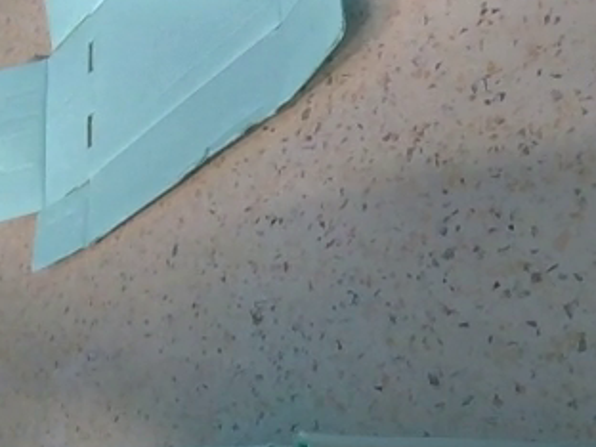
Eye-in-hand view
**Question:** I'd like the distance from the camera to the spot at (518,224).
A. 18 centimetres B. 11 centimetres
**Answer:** A

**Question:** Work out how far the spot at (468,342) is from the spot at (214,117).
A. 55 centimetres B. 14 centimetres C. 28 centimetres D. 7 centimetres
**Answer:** B

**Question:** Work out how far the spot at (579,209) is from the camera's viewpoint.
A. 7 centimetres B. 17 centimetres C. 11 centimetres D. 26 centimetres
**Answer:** B

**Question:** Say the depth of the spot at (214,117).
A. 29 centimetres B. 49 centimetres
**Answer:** A

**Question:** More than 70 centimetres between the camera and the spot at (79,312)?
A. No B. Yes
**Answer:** A

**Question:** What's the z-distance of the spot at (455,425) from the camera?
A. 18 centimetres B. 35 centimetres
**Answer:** A

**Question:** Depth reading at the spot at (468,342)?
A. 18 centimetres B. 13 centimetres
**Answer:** A

